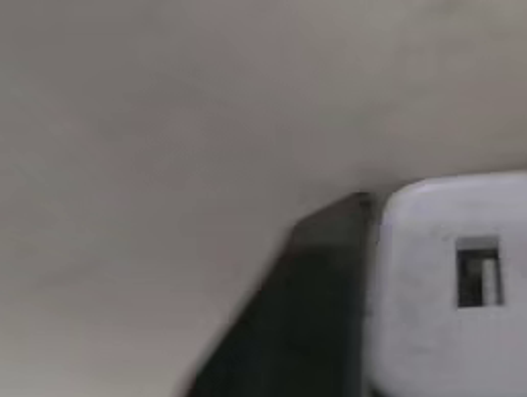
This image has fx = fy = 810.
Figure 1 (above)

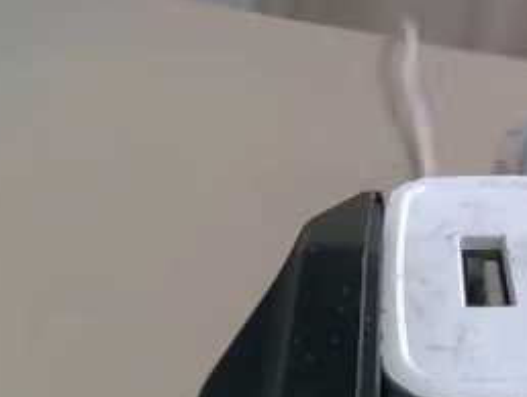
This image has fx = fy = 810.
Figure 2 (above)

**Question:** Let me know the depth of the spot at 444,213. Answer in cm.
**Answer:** 9.0

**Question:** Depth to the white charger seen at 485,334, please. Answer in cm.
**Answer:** 7.4

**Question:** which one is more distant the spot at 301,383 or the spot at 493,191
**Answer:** spot at 493,191

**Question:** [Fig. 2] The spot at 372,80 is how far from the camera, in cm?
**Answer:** 58.9

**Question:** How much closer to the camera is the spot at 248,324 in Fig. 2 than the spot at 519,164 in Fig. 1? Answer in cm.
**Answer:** 2.5

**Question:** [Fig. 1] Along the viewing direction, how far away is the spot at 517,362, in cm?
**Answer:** 7.6

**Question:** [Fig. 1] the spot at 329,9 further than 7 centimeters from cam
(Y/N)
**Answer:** Y

